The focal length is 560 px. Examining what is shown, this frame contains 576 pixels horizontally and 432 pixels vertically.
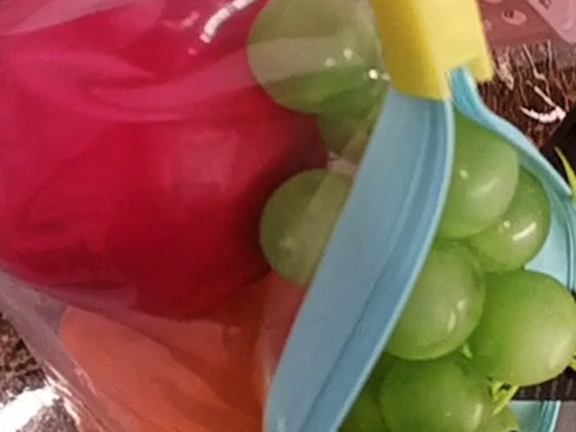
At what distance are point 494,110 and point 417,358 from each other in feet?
0.787

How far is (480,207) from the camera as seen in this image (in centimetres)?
7.7

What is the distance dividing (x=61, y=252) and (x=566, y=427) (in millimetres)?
375

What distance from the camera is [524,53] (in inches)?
12.12

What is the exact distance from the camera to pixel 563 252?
93mm

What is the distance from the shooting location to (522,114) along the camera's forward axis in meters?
0.305

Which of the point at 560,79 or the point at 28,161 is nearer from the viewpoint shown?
the point at 28,161

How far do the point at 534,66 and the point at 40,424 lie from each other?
318mm

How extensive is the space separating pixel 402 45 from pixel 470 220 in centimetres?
3.0

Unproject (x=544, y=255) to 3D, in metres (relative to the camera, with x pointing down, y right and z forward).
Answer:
(0.007, 0.044, 0.091)

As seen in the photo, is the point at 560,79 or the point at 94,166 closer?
the point at 94,166

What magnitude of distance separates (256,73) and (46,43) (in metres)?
0.036

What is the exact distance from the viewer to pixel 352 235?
0.062 metres

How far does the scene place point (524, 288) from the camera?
0.083 metres

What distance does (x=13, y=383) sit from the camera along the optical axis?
155mm

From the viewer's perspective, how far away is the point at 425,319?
77 mm

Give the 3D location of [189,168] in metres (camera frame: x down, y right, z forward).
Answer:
(-0.007, -0.014, 0.080)

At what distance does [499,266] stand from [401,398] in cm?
2.6

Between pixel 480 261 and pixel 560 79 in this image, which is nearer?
pixel 480 261

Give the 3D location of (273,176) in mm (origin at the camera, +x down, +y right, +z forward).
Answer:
(-6, -2, 83)

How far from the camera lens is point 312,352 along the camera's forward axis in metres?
0.063
